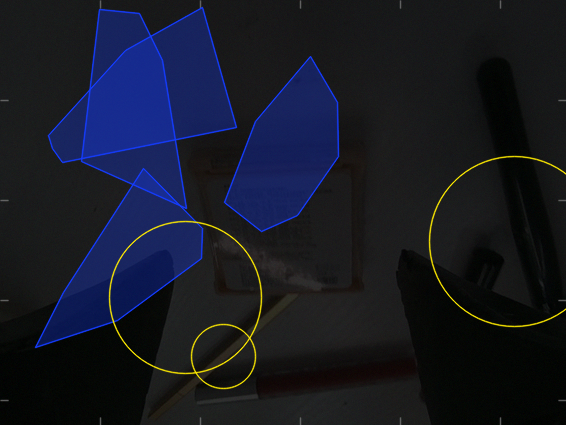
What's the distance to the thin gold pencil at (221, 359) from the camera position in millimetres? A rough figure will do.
About 217 mm.
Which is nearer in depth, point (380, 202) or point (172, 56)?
It's point (172, 56).
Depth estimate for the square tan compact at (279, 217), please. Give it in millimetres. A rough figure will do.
The depth is 158 mm.
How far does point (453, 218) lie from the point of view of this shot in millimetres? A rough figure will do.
164 mm from the camera.
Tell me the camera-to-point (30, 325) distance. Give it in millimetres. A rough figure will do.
Its depth is about 80 mm.
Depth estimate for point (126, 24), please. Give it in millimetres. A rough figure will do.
Roughly 136 mm.
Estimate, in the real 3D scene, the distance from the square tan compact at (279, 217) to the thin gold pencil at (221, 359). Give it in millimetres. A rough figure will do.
Around 107 mm.
